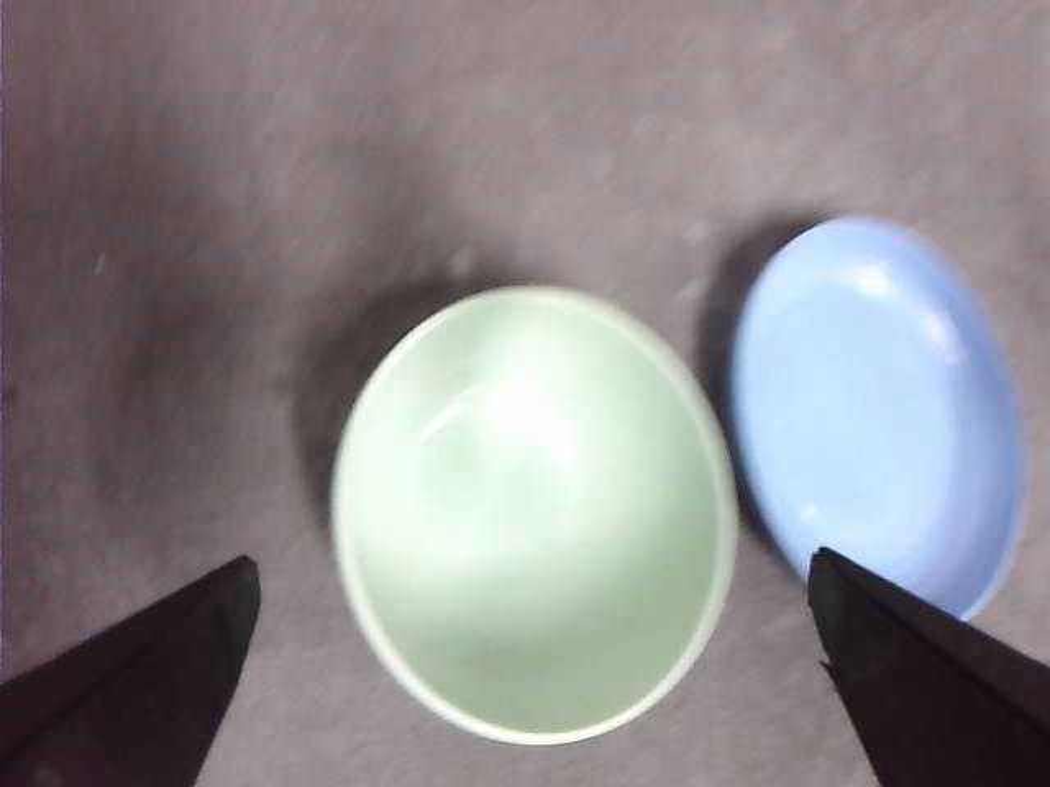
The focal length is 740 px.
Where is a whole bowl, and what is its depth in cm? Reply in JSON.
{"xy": [534, 514], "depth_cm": 28.1}
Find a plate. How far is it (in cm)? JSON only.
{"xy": [881, 415], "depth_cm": 38.5}
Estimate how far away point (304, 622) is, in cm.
24.1
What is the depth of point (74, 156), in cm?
23.3
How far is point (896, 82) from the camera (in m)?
0.452
